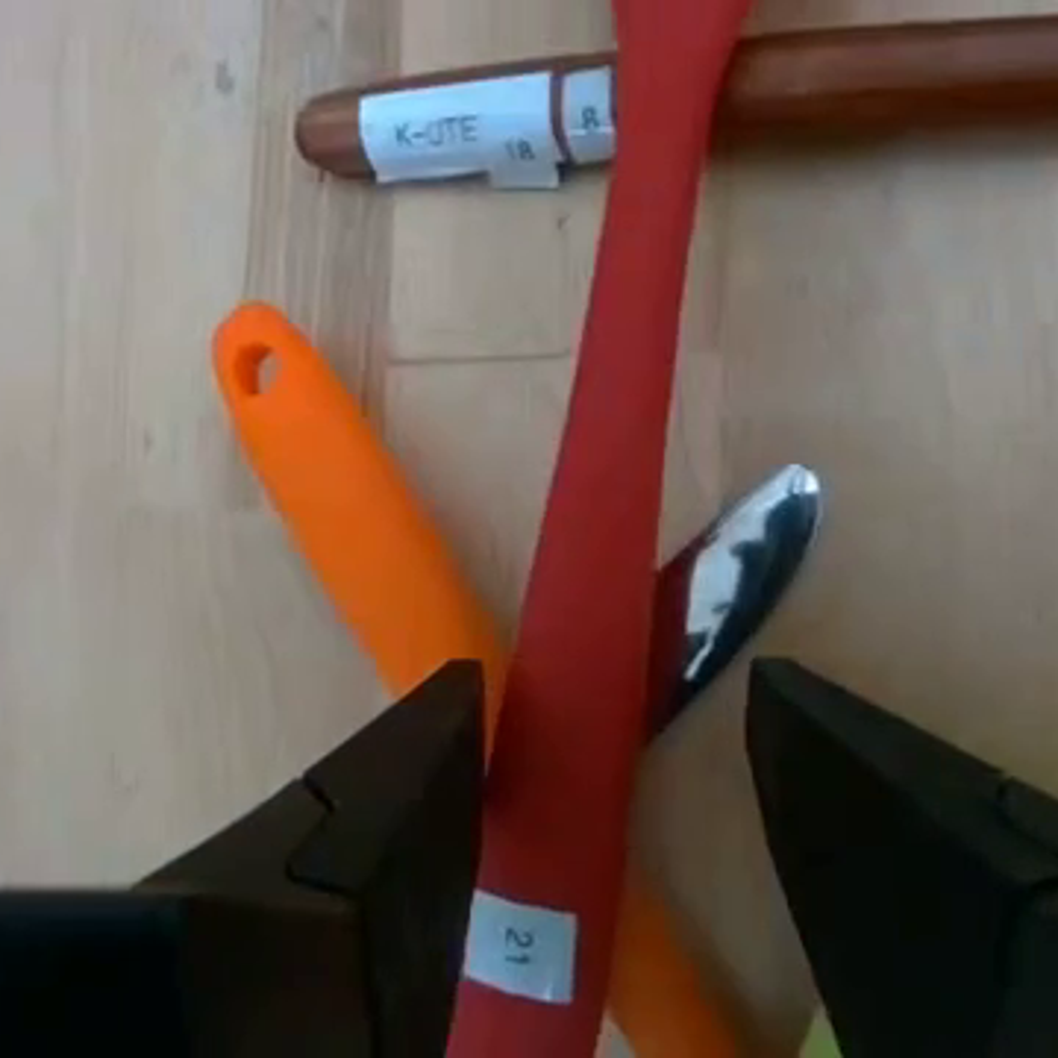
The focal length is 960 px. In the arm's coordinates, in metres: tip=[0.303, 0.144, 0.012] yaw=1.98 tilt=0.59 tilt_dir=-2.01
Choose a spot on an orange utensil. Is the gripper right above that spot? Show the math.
Orange utensil: pixel (348, 504)
Going straight down, the gripper lands at: (613, 699)
Gap right in the picture ≈ -0.038 m
Gap up in the picture ≈ 0.024 m
Picture right, in the arm's axes = (cos(yaw), sin(yaw)) = (cos(1.98), sin(1.98)) = (-0.398, 0.917)
Picture up, in the arm's axes = (-sin(yaw), cos(yaw)) = (-0.917, -0.398)
Move = gap right × picture right + gap up × picture up = -0.038 × (-0.398, 0.917) + 0.024 × (-0.917, -0.398) = (-0.007, -0.044) m
Goal = tip + move = (0.303, 0.144) + (-0.007, -0.044) = (0.296, 0.100) m
Length of the move = √((-0.007)² + (-0.044)²) = 0.045 m
Lined up (within 0.02 m)? 0.045 ≥ 0.02, so no
